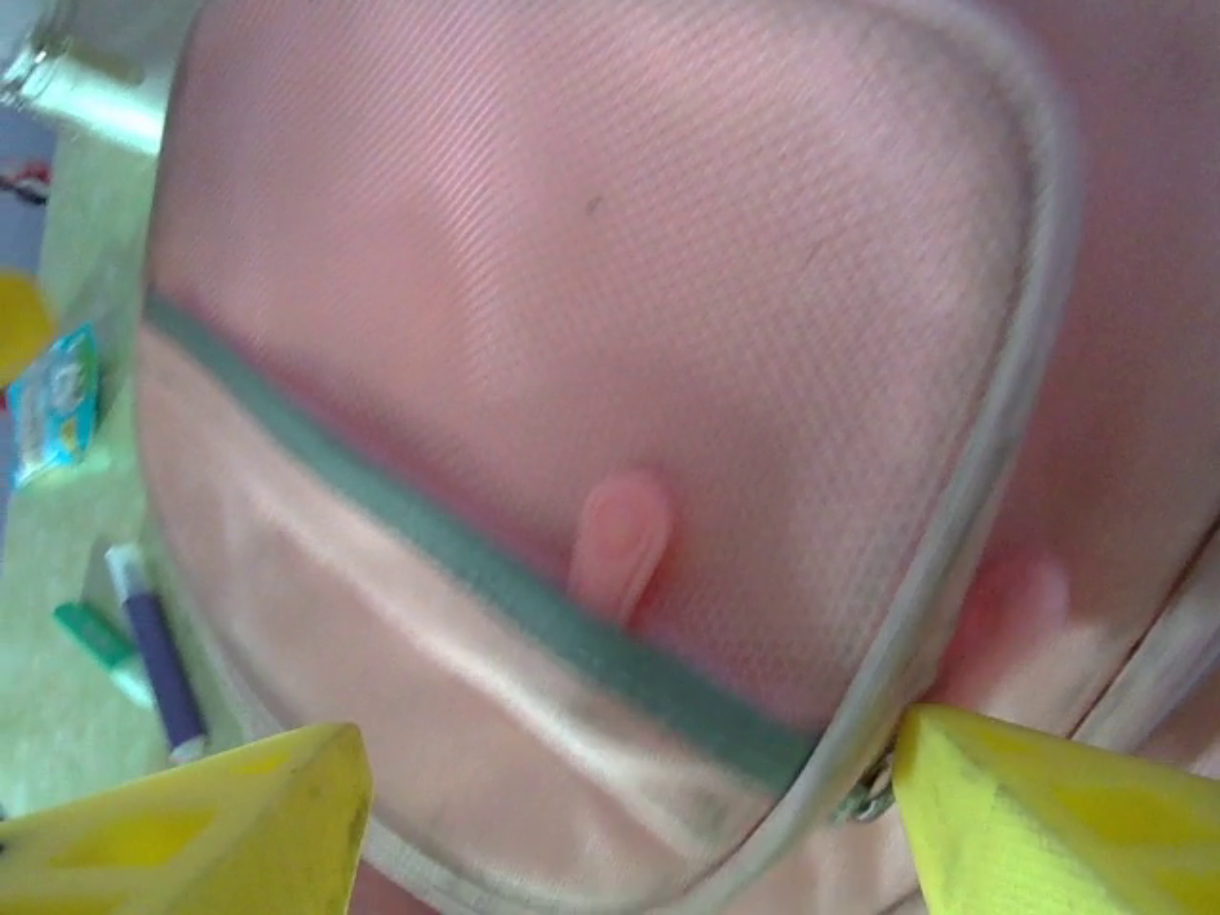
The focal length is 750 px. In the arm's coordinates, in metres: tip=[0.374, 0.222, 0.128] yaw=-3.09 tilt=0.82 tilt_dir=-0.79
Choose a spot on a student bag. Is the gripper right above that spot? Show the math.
Student bag: at (572, 286)
Going straight down, the gripper lands at: (674, 732)
Gap right in the image ~ -0.017 m
Gap up in the image ~ 0.068 m
Image right, in the arm's axes = (cos(yaw), sin(yaw)) = (cos(-3.09), sin(-3.09)) = (-0.999, -0.052)
Image up, in the arm's axes = (-sin(yaw), cos(yaw)) = (0.052, -0.999)
Move = gap right * image right + gap up * image up = -0.017 * (-0.999, -0.052) + 0.068 * (0.052, -0.999) = (0.021, -0.067) m
Goal = tip + move = (0.374, 0.222) + (0.021, -0.067) = (0.395, 0.155) m
Distance to move = sqrt(0.021**2 + (-0.067)**2) = 0.070 m
Lined up (within 0.02 m)? 0.070 >= 0.02, so no
